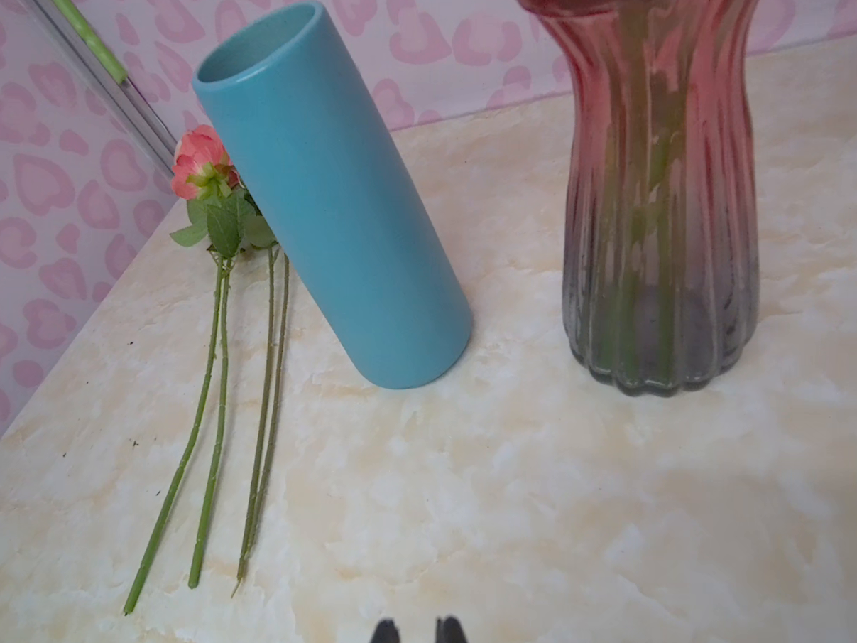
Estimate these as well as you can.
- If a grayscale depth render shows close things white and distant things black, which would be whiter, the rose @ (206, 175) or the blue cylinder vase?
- The blue cylinder vase
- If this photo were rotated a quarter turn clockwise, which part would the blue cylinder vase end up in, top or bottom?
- Top
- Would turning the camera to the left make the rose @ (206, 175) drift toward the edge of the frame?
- No
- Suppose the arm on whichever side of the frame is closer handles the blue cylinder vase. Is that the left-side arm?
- Yes
